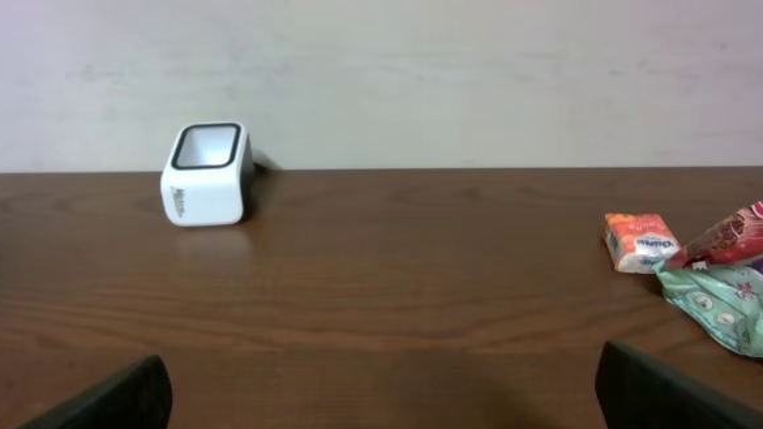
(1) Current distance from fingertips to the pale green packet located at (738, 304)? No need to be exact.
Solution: 14 in
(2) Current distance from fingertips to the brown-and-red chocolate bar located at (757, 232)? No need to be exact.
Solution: 14 in
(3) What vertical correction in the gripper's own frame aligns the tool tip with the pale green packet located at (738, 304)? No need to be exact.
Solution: down by 4 in
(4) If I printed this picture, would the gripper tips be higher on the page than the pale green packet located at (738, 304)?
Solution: no
